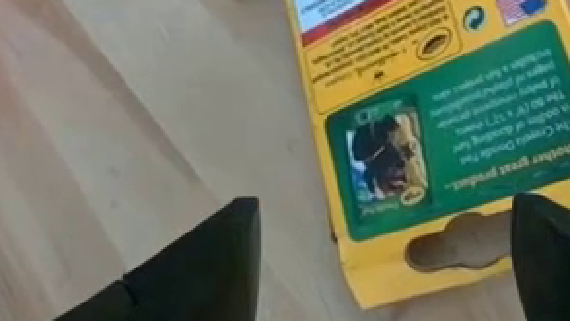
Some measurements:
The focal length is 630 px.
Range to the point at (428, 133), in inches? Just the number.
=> 5.7
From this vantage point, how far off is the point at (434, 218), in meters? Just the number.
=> 0.141
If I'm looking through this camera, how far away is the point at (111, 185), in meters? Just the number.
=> 0.241
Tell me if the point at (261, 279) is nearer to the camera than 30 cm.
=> yep
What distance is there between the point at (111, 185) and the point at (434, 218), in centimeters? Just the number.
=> 13.9
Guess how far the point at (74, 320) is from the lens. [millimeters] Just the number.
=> 68
